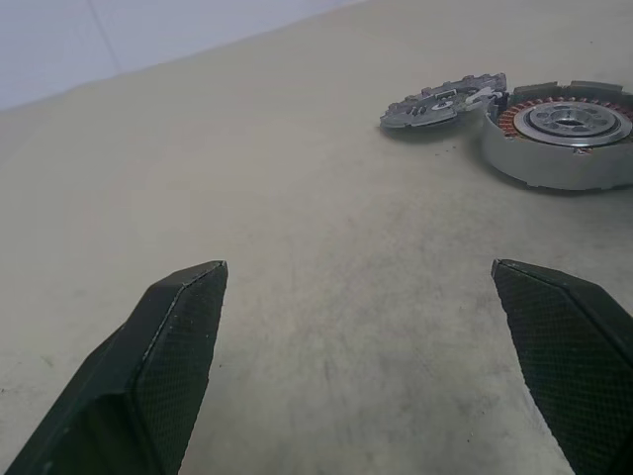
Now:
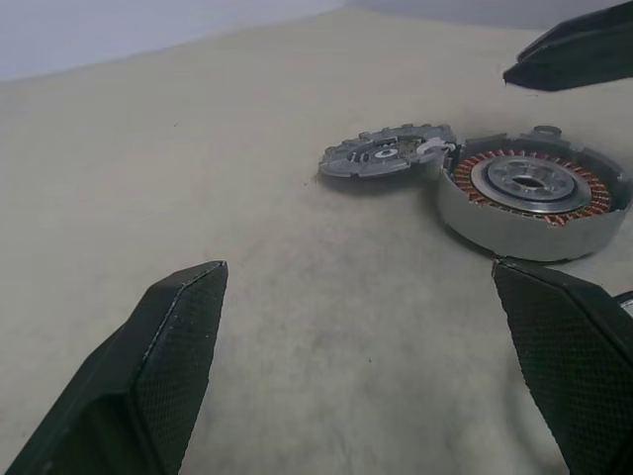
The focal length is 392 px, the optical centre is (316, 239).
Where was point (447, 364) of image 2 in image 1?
hidden
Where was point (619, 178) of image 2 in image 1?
out of view
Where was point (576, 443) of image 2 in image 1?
on the gripper
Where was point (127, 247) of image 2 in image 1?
[257, 229]
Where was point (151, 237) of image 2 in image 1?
[279, 219]
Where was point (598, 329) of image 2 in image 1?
on the gripper
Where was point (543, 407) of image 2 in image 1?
on the gripper
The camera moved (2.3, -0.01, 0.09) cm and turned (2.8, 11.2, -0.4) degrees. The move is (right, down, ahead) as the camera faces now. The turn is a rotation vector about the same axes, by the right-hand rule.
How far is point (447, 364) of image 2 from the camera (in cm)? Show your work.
Match in image 1: hidden, so can't triangulate
Depth by eye ≈ 12.5 cm
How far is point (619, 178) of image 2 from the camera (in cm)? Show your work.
Match in image 1: out of view, so can't triangulate
Depth by eye ≈ 16.4 cm
